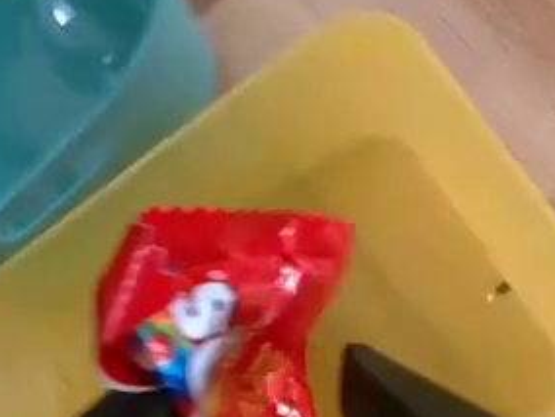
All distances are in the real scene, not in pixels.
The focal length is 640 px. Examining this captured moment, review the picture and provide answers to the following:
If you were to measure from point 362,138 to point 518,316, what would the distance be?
78 mm

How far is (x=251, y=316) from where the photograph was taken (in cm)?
10.0

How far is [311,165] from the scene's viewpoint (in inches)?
9.07

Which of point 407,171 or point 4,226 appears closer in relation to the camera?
point 4,226

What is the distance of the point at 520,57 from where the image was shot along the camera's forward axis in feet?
0.727

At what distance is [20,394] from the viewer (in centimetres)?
23.5

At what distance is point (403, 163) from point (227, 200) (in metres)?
0.061

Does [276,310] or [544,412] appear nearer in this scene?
[276,310]

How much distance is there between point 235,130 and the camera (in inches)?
7.26

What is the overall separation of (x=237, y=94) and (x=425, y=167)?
0.080 metres

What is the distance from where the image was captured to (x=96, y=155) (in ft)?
0.593

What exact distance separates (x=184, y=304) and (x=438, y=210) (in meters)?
0.140

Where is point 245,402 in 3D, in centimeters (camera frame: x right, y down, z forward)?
(-0.6, 3.2, 10.4)

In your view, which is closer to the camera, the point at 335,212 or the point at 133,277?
the point at 133,277

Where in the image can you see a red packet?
(229, 380)

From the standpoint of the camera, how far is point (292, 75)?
17.5cm

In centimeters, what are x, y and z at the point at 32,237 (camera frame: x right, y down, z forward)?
(-7.5, 0.9, 18.6)

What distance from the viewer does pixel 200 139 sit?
0.591 feet
